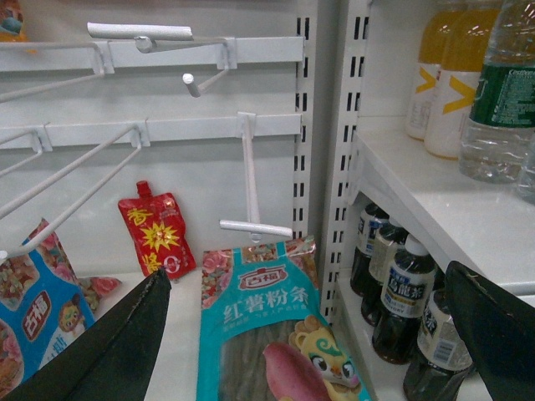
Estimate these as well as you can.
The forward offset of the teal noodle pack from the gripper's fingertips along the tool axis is 21.0 cm.
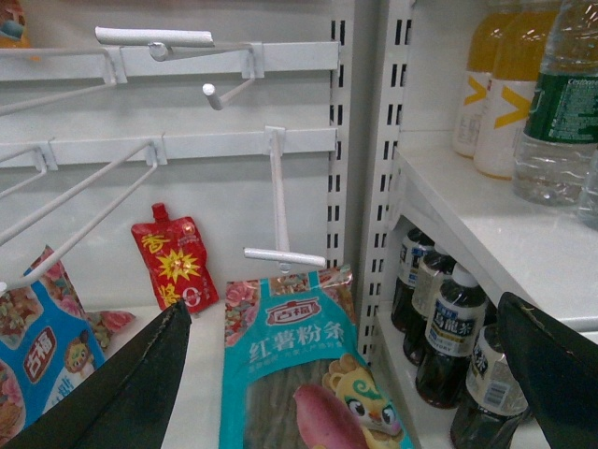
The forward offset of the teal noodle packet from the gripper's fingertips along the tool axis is 21.0 cm.
